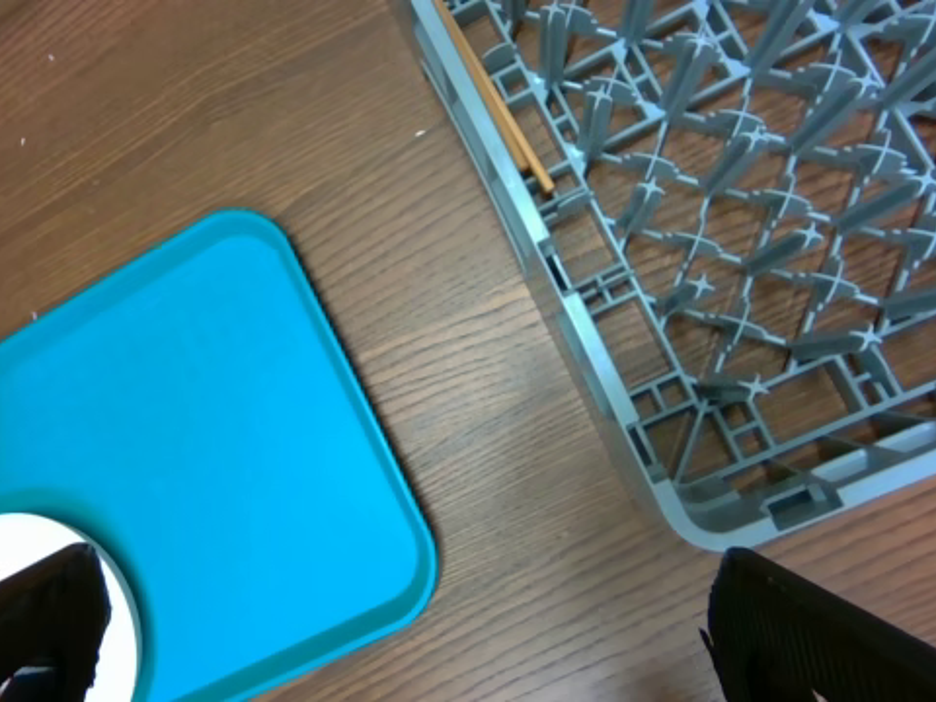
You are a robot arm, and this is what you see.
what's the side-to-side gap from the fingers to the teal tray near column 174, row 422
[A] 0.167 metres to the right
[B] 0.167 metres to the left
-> [B] 0.167 metres to the left
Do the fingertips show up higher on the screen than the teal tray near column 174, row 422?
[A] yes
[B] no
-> [B] no
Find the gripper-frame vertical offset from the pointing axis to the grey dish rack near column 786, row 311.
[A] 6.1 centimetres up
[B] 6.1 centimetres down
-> [B] 6.1 centimetres down
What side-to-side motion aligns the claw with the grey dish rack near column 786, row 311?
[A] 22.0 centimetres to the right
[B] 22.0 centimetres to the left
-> [A] 22.0 centimetres to the right
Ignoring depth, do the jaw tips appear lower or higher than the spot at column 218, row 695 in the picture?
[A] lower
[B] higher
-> [B] higher
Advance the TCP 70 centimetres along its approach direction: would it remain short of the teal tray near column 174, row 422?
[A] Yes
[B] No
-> [B] No
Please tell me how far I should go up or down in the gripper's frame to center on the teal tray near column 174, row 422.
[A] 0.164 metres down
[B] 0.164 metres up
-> [A] 0.164 metres down
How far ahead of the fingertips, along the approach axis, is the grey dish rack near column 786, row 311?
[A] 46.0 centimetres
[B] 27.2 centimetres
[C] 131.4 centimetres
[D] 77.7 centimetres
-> [B] 27.2 centimetres
